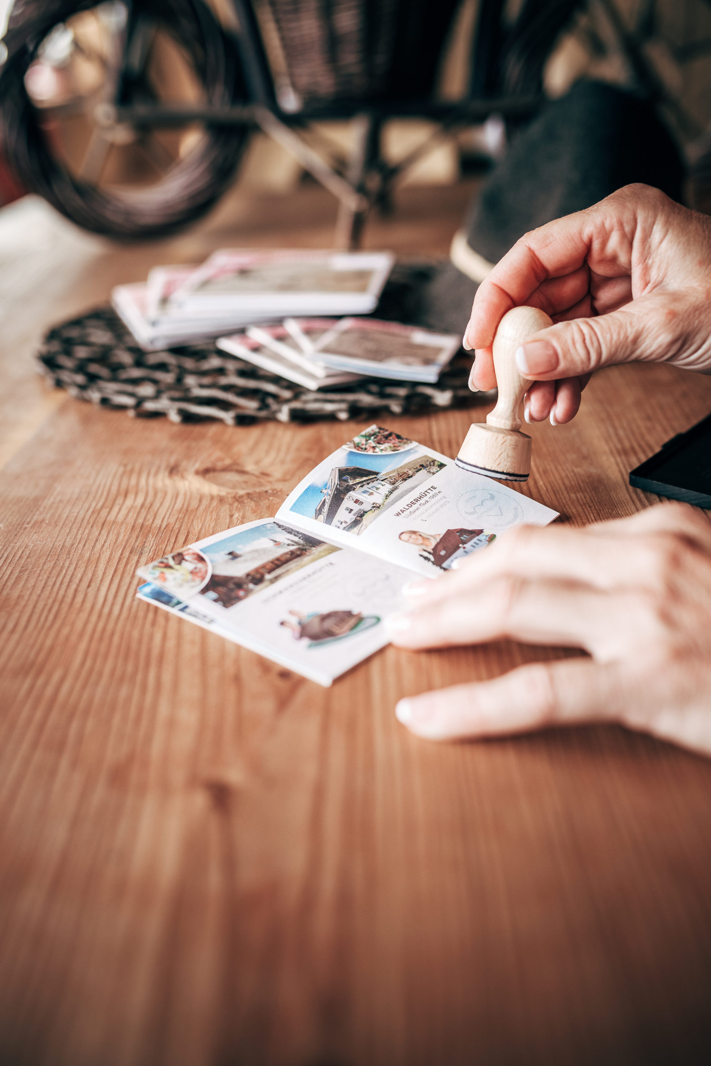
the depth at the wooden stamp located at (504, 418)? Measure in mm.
~420 millimetres.
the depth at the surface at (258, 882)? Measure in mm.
~272 millimetres.
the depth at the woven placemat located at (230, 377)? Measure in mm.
~554 millimetres.
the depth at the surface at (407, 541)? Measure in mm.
~391 millimetres.
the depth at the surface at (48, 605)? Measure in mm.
~378 millimetres.
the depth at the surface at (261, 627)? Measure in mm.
~347 millimetres.
